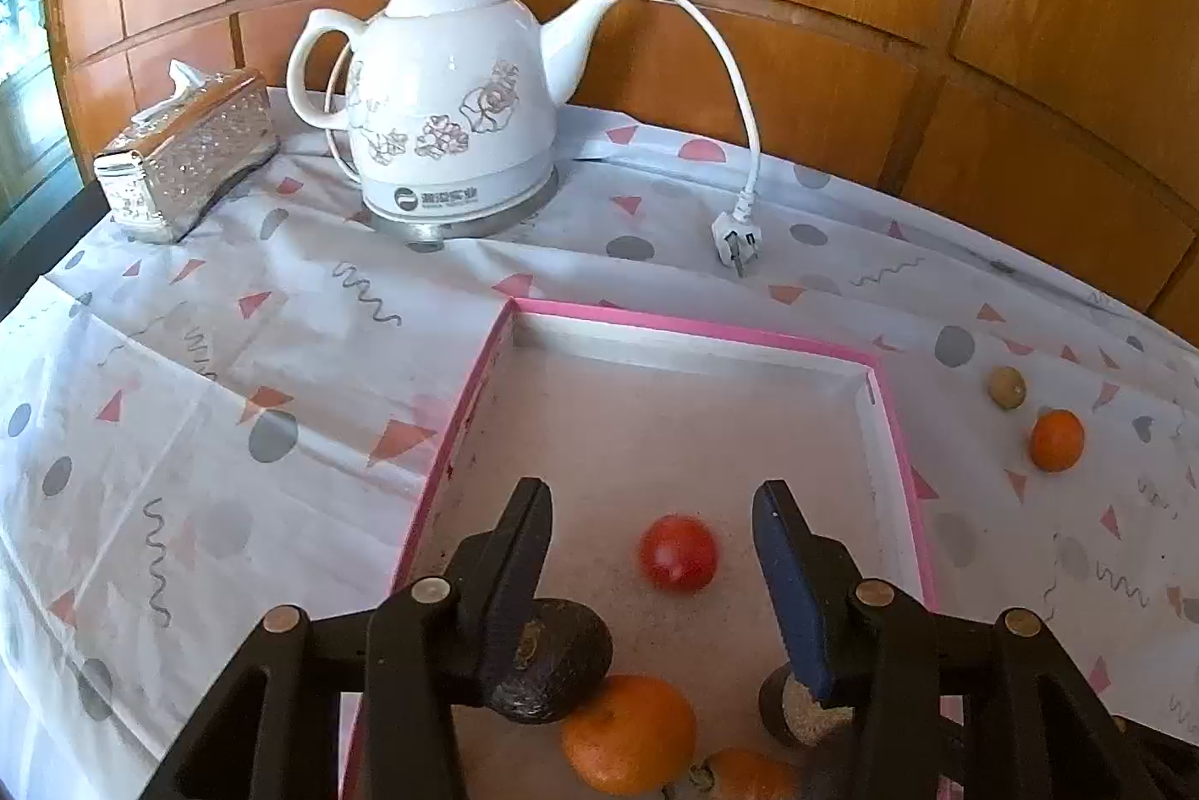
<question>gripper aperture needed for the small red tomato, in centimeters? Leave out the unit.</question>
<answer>2.7</answer>
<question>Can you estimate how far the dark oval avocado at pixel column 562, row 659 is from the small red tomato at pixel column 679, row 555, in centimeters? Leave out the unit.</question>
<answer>5.7</answer>
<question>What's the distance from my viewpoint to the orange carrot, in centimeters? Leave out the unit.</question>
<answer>11.8</answer>
